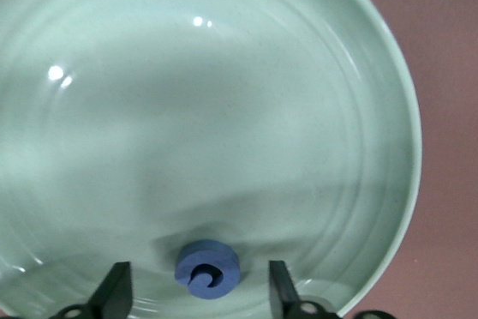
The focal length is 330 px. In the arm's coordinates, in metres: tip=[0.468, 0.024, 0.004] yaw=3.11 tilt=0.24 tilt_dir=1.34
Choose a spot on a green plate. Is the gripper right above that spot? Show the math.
Green plate: pixel (203, 75)
Spot straight below the gripper: (199, 274)
Gap right in the image ~ 0.004 m
Gap up in the image ~ 0.096 m
Image right, in the arm's axes = (cos(yaw), sin(yaw)) = (cos(3.11), sin(3.11)) = (-1.000, 0.032)
Image up, in the arm's axes = (-sin(yaw), cos(yaw)) = (-0.032, -1.000)
Move = gap right * image right + gap up * image up = 0.004 * (-1.000, 0.032) + 0.096 * (-0.032, -1.000) = (-0.007, -0.096) m
Target = tip + move = (0.468, 0.024) + (-0.007, -0.096) = (0.461, -0.072) m
Length of the move = sqrt((-0.007)**2 + (-0.096)**2) = 0.096 m
Lined up (within 0.02 m)? 0.096 >= 0.02, so no
